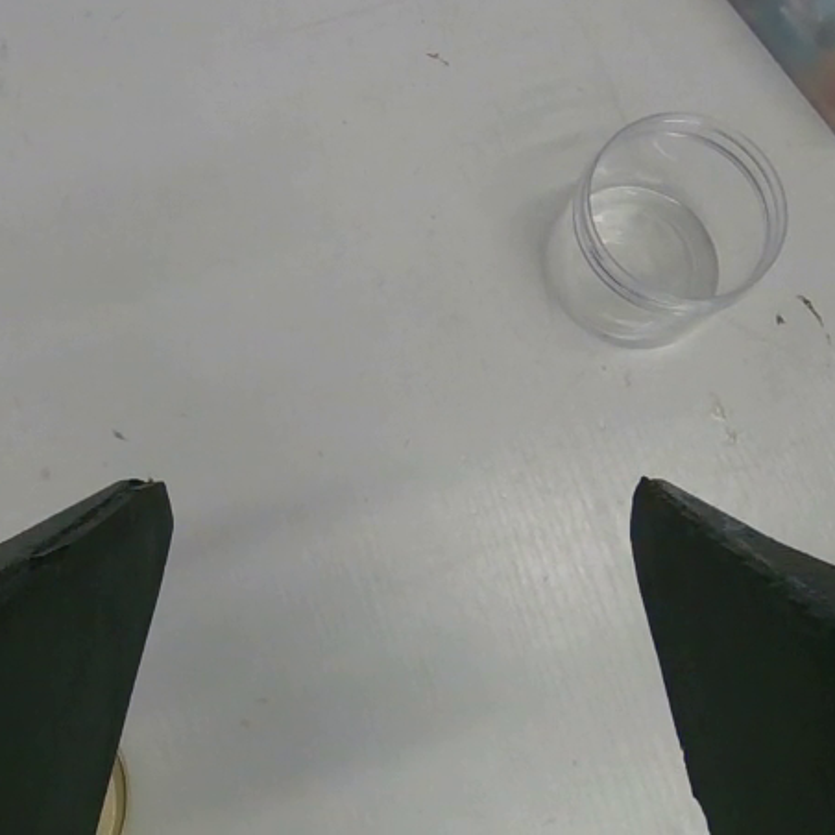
- required lateral move for the cup near (667,235): right
- fingertips to the cup near (667,235) along approach axis (cm): 22.0
